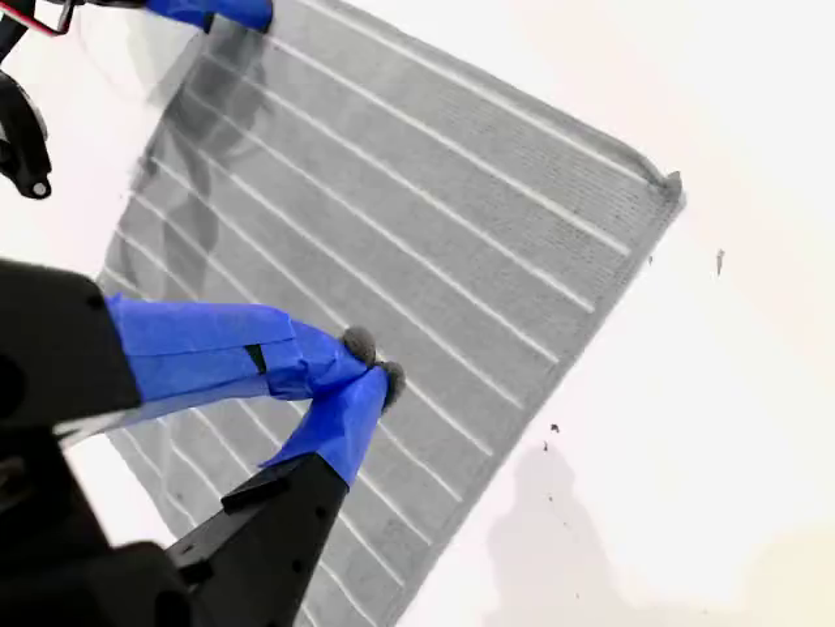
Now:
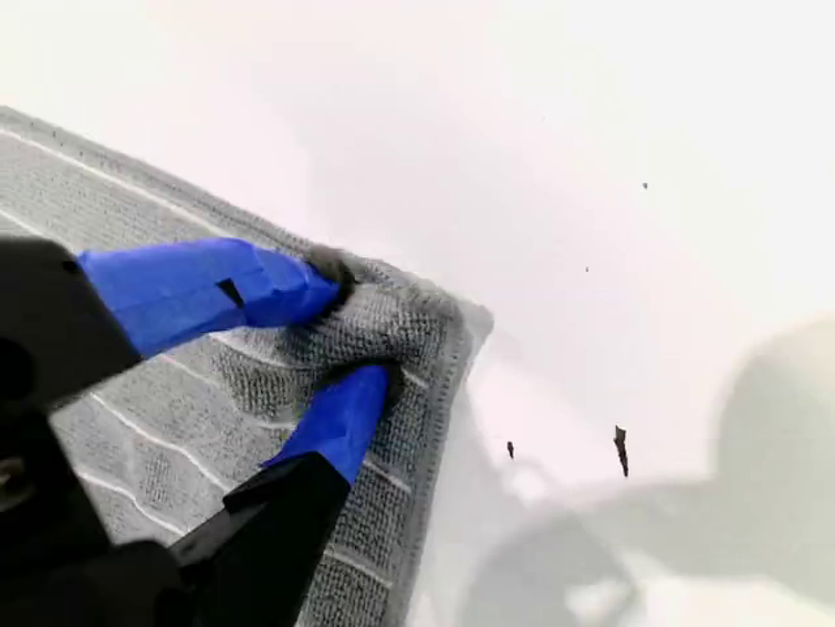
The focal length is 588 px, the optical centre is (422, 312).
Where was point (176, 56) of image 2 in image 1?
[529, 57]
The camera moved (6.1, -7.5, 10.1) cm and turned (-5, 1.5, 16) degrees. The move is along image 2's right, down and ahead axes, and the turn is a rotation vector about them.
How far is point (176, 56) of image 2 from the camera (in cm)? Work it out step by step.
Same point in image 1: (529, 57)
Lens distortion: small
Corrected for the turn = (529, 57) rotated by (5, -1.5, -16) degrees = (433, -24)
Disparity in x = 433 − 176 = 257 px
Pixels from centre = 433 − 422 = 11 px
Depth = (focal length × move right − pixels from centre × move ahead) ÷ disparity = (588 × 6.1 − 11 × 10.1) ÷ 257 = (3586.8 − 111.1) ÷ 257 = 3475.7 ÷ 257 = 13.5 cm
